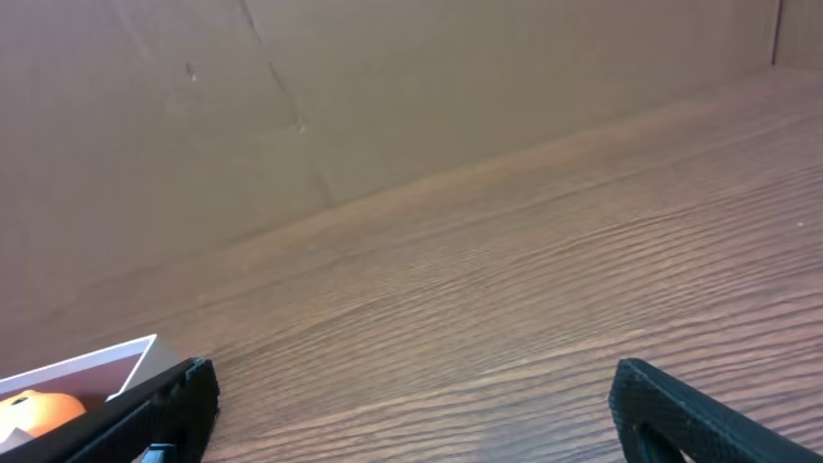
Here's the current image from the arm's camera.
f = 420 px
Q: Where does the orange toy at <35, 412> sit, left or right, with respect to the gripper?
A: left
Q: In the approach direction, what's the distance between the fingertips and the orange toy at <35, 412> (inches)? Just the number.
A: 5.0
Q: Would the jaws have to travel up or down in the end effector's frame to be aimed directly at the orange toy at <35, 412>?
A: down
